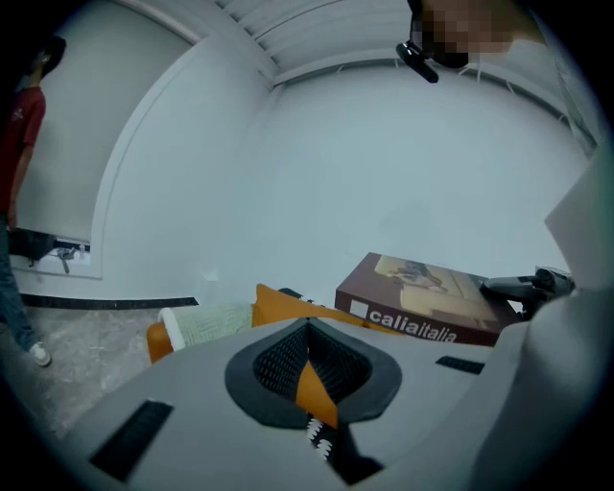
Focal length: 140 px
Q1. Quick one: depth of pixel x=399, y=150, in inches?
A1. I'd say 26.0 in.

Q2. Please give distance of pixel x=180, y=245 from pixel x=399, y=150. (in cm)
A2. About 180.1 cm.

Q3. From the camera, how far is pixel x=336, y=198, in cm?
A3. Estimated at 79.0 cm.

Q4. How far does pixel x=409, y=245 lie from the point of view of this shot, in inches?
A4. The depth is 23.5 in.

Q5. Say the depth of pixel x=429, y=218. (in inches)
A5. 22.3 in or so.

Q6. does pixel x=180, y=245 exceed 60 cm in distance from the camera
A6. yes

